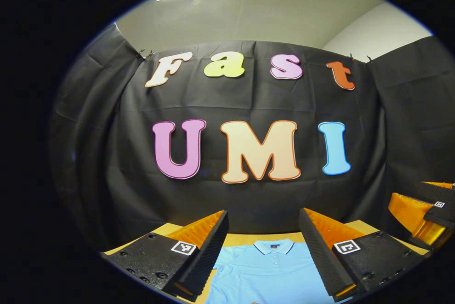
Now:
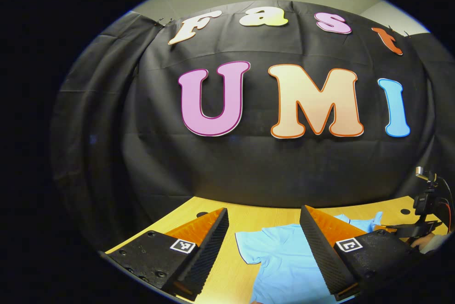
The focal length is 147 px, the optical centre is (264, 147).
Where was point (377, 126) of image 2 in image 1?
[314, 168]
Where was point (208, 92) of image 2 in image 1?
[176, 143]
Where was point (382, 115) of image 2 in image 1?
[320, 157]
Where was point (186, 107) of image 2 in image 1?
[159, 153]
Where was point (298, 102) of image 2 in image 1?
[242, 155]
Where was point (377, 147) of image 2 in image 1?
[315, 185]
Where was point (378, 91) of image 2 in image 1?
[317, 136]
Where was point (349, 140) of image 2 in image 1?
[287, 182]
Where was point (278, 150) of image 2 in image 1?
[229, 191]
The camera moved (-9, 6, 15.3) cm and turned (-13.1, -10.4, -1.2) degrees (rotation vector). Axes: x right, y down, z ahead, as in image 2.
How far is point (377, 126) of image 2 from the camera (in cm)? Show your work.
Match in image 1: (314, 168)
Lens distortion: too large to triangulate
Estimated depth ≈ 42.6 cm
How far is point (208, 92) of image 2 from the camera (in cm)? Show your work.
Match in image 1: (176, 143)
Lens distortion: too large to triangulate
Estimated depth ≈ 49.7 cm
